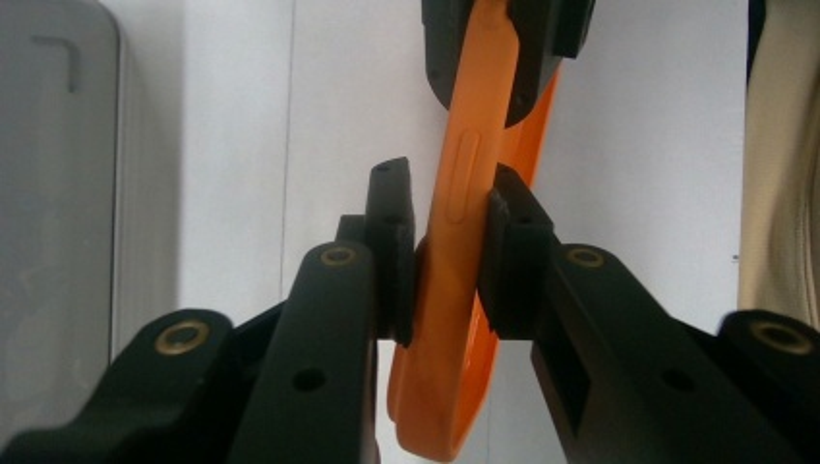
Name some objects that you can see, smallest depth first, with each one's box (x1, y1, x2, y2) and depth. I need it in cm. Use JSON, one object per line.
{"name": "gray plastic bin", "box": [0, 0, 118, 447], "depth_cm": 17.6}
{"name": "beige fabric", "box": [739, 0, 820, 329], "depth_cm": 25.7}

